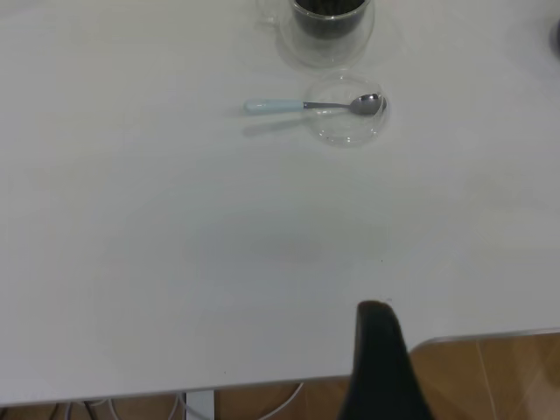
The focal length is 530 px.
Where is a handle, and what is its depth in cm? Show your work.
Pixel: (255, 107)
Endpoints: (244, 106), (303, 106)
Apparent span = 303 - 244 = 59 px
Actual span ≈ 6.2 cm
Depth = focal length * actual span / apparent span = 530 * 6.2 / 59 = 55.7 cm
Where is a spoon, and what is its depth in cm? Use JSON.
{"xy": [368, 104], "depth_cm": 56.0}
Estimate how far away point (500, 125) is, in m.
0.55
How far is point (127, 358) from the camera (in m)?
0.46
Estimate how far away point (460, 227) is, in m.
0.50
